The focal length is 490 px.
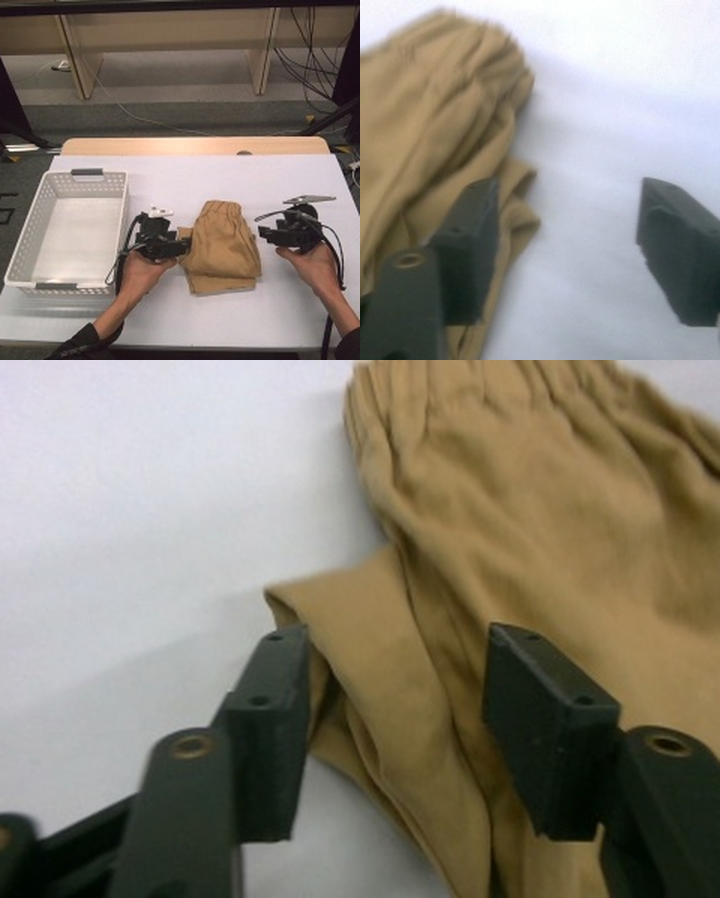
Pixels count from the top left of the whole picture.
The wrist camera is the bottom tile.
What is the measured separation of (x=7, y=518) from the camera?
14.4 centimetres

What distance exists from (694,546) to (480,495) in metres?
0.09

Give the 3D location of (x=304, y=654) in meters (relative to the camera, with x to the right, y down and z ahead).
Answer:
(-0.010, 0.005, 0.092)

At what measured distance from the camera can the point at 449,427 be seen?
0.585 feet

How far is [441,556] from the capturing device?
13.4 cm

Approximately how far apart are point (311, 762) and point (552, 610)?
77mm

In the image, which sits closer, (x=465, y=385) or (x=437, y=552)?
(x=437, y=552)

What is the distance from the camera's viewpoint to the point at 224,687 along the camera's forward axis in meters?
0.14

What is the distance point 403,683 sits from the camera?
109mm

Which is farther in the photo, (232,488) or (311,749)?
(232,488)

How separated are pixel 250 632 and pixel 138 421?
91mm

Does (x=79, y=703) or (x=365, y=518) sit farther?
(x=365, y=518)

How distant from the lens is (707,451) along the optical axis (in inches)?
7.99

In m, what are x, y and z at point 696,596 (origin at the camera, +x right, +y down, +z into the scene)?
(0.123, -0.012, 0.177)

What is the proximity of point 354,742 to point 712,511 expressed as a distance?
0.17m

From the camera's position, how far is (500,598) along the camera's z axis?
5.42 inches

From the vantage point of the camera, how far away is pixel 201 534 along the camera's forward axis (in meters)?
0.16

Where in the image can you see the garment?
[602,552]
